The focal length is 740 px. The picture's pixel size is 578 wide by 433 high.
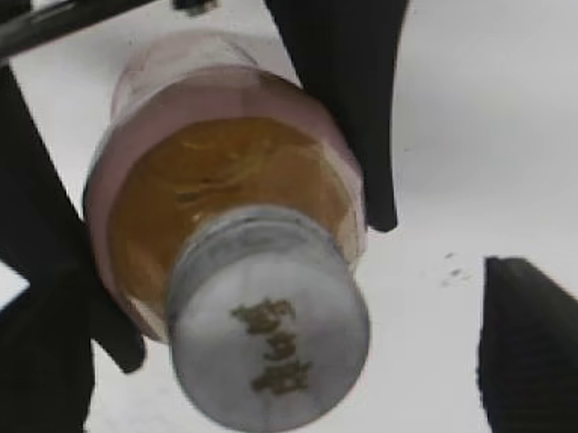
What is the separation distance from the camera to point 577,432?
0.290ft

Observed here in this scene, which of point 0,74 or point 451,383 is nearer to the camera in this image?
point 0,74

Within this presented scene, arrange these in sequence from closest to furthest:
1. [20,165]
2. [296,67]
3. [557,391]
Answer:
1. [557,391]
2. [20,165]
3. [296,67]

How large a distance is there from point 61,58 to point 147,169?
17.9 centimetres

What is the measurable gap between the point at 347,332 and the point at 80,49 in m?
0.228

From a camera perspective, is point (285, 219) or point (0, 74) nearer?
point (285, 219)

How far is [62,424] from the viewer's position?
0.107 m

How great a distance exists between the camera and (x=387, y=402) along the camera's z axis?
0.363 m

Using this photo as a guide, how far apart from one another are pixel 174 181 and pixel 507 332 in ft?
0.210

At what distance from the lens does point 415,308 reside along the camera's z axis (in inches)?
13.87

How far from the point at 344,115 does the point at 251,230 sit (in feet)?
0.191

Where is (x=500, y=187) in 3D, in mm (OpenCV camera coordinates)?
(98, -13, 343)

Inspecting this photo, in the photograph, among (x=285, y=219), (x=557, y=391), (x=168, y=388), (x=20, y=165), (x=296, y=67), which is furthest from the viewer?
(x=168, y=388)

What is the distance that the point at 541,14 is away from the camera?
324mm

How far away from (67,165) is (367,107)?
185 mm

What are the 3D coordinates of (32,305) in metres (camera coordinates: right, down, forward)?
(-0.034, 0.012, 0.102)

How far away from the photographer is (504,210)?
34.6 cm

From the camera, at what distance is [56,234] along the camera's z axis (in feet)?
0.476

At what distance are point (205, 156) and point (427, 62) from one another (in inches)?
8.17

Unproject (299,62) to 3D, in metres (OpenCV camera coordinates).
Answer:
(0.003, -0.037, 0.175)

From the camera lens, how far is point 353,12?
14.8 centimetres

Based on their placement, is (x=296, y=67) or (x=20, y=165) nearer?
(x=20, y=165)

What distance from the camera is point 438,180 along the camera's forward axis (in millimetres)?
337
